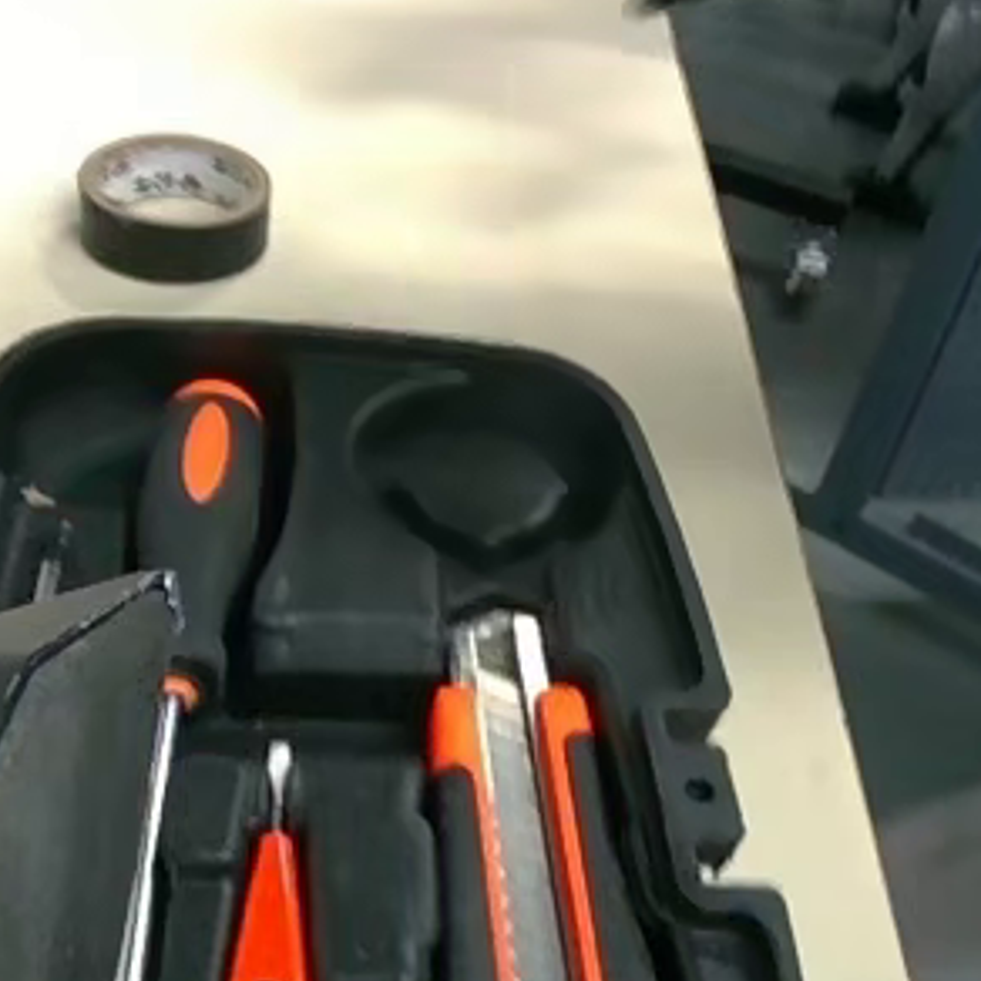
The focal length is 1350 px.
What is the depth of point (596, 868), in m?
0.22
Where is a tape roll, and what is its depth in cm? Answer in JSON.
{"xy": [173, 203], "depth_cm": 36.6}
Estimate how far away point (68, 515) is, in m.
0.26
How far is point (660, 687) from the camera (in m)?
0.24
